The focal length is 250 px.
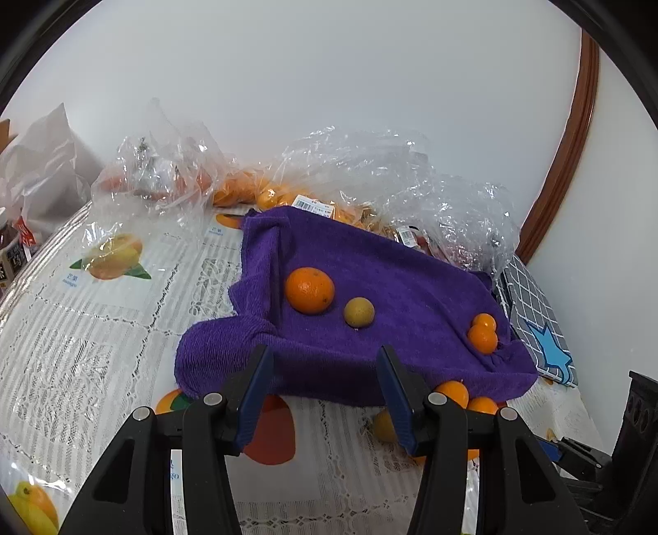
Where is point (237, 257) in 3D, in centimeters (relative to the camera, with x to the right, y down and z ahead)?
(-8.9, -2.8, 24.6)

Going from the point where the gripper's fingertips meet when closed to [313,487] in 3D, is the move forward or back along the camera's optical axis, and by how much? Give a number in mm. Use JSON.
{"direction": "back", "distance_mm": 21}

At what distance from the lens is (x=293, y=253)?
27.7 centimetres

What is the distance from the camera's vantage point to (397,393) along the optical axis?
8.4cm

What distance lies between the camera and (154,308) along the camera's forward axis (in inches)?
6.29

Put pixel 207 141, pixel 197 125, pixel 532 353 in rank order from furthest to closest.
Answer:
pixel 532 353 > pixel 207 141 > pixel 197 125

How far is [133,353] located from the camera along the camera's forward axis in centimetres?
12.7

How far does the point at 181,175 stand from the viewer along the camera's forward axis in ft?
0.766

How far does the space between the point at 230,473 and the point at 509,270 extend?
530mm

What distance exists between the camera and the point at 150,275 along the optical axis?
18.1 cm

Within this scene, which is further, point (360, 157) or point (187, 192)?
point (360, 157)

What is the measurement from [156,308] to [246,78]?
37.9cm

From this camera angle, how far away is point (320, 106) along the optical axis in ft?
1.146

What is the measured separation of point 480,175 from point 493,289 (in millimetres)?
278

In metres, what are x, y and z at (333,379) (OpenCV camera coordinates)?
(0.005, 0.059, 0.152)

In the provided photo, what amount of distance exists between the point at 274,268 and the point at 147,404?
0.482ft

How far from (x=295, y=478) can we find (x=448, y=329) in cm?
24.1

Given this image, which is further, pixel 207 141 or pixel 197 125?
pixel 207 141

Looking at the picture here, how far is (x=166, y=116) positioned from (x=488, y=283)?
0.628m

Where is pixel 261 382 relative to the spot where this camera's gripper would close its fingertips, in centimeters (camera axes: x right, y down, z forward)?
(-2.5, 0.4, -3.7)

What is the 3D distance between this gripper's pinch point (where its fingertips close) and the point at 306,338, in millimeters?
65

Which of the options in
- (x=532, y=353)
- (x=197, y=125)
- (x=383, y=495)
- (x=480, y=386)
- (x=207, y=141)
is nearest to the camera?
(x=383, y=495)

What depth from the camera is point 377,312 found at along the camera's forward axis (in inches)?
9.93

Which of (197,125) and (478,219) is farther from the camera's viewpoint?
(478,219)

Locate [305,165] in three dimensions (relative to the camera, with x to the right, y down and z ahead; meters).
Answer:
(-0.029, -0.184, 0.358)

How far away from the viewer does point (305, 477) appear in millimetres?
113

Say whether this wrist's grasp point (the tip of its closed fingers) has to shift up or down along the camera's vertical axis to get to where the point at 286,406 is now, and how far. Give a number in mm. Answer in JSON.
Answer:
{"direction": "down", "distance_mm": 43}
